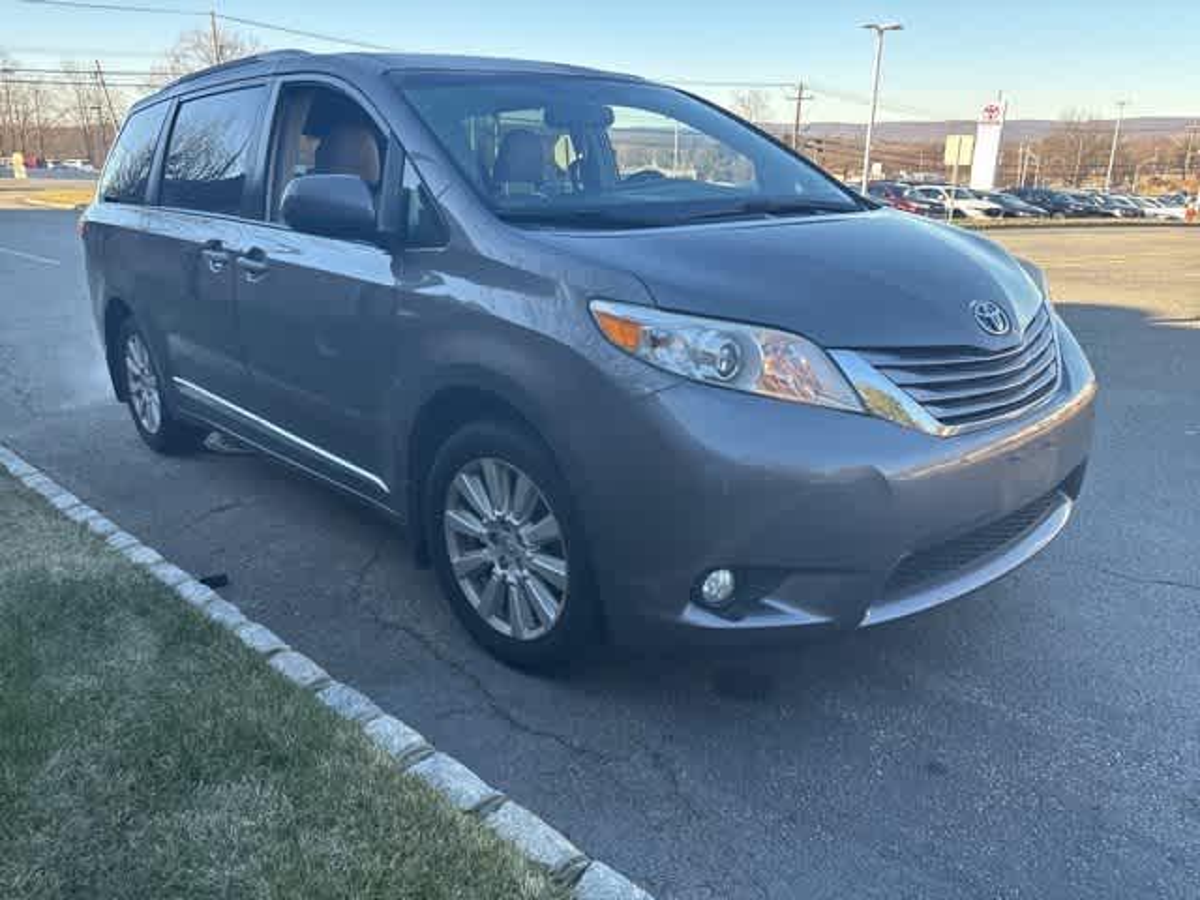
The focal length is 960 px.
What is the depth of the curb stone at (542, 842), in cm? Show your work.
Endpoints: (499, 805), (579, 867)
True span ≈ 22.9 cm
Span in the image = √((579 - 499)² + (867 - 805)²) = 101 px
Depth = focal length × true span / span in the image = 960 × 22.9 / 101 = 217.7 cm
